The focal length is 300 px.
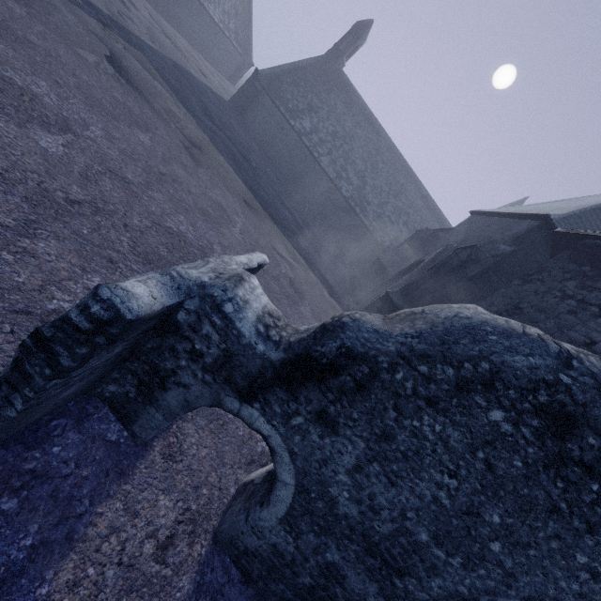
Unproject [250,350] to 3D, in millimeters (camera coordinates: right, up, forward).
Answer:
(-444, -444, 2654)

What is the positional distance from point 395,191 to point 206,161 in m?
20.7

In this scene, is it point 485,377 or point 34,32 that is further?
point 34,32

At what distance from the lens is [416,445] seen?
98.5 inches

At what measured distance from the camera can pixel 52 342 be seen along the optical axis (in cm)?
193

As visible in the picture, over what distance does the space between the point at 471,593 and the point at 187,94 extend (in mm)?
18629

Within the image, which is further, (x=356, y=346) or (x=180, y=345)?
(x=180, y=345)

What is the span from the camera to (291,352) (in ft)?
8.66

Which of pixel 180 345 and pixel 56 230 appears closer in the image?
pixel 180 345

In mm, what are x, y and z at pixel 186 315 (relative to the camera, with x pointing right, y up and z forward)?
(-990, -134, 2607)

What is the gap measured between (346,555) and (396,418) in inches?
62.5

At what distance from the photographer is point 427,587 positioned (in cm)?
276

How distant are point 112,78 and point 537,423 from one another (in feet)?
38.8

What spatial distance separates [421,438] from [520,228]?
10757 millimetres

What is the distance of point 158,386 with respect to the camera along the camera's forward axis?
3.04m

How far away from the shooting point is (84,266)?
4.03 m

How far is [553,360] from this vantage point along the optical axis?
2.17m

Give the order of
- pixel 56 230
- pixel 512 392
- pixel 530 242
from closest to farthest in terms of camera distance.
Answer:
pixel 512 392 → pixel 56 230 → pixel 530 242

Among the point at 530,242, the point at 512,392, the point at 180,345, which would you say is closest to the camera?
the point at 512,392

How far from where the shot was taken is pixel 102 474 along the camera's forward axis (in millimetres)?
2828

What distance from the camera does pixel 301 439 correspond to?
275 cm

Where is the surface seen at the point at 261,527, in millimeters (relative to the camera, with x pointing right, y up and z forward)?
(-401, -2332, 3090)

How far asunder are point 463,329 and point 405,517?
1.76 metres
